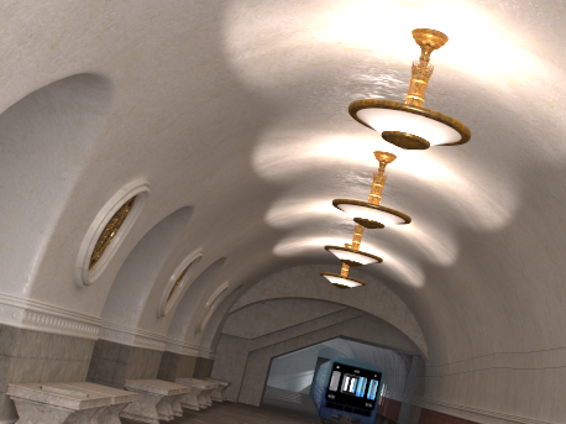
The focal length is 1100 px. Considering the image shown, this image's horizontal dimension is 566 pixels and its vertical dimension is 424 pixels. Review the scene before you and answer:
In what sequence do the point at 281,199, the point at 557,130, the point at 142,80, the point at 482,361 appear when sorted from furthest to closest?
the point at 482,361, the point at 281,199, the point at 557,130, the point at 142,80

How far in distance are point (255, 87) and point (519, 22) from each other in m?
3.06

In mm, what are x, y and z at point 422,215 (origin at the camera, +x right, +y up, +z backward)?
(2134, -52, -16787)

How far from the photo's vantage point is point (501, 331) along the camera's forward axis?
17145mm

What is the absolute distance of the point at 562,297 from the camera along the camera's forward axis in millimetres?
12739

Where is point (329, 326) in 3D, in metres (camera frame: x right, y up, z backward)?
(1.27, -3.16, -30.14)

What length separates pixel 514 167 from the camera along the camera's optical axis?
11.4m

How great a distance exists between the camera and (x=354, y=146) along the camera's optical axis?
44.4ft

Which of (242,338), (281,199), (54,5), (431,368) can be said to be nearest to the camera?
(54,5)

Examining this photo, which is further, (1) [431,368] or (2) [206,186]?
(1) [431,368]

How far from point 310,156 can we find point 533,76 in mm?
5539

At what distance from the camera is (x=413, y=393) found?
31.1 m

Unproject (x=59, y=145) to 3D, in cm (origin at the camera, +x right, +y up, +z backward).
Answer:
(-176, 52, -908)

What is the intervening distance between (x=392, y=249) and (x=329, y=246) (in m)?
3.72

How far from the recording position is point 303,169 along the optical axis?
14.9 meters

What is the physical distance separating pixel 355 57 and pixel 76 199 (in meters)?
2.70

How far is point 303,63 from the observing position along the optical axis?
32.5 feet

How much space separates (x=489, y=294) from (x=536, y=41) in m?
9.33

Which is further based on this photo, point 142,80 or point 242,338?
point 242,338

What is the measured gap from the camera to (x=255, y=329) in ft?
93.9

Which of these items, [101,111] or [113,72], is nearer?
[113,72]

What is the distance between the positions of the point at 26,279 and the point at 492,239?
23.8 feet

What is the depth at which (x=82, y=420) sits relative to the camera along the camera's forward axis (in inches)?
414
